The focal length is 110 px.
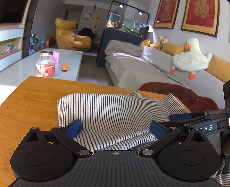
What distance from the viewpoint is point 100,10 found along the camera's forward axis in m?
4.293

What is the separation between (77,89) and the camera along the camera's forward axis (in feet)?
0.927

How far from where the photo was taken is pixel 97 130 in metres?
0.145

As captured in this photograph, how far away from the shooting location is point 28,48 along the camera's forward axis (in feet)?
6.359

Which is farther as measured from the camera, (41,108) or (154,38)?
(154,38)

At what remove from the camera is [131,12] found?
2.895 meters

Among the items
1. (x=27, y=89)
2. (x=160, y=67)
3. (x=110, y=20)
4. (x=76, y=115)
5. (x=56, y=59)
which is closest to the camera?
(x=76, y=115)

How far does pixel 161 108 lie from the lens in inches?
9.50

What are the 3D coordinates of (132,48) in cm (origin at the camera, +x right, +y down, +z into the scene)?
(33.8, -93.5, 200.6)

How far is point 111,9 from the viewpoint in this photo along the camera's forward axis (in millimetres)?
4172

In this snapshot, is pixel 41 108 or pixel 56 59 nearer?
pixel 41 108

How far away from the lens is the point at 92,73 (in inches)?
72.68

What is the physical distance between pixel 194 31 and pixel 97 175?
1766 millimetres

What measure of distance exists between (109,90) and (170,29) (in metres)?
1.946

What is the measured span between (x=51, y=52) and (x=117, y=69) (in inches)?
34.89

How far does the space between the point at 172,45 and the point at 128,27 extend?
1229 millimetres

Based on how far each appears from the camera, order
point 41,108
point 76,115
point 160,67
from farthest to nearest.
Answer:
1. point 160,67
2. point 41,108
3. point 76,115

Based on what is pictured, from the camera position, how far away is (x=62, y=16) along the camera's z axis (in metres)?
3.861

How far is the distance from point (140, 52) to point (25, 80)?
207.2 cm

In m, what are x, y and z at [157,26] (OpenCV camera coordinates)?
(0.911, -1.477, 1.840)

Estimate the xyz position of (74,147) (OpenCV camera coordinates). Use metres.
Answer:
(-0.028, 0.035, 0.064)

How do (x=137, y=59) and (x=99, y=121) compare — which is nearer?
(x=99, y=121)

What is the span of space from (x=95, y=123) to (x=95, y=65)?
233.5 cm
